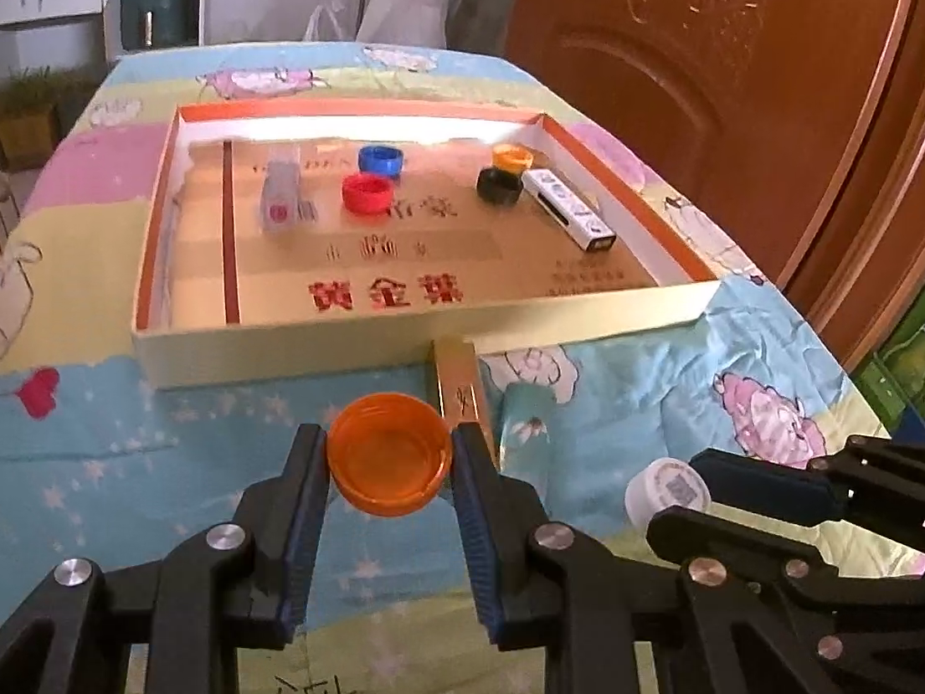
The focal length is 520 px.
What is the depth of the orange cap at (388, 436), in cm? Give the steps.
True size ≈ 3.1 cm
Endpoints: (388, 393), (388, 516)
Apparent size = 516 − 393 = 123 px
Distance from the camera = focal length × true size / apparent size = 520 × 3.1 / 123 = 13.1 cm
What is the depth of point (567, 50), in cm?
88.7
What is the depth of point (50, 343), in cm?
19.5
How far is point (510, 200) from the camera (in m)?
0.322
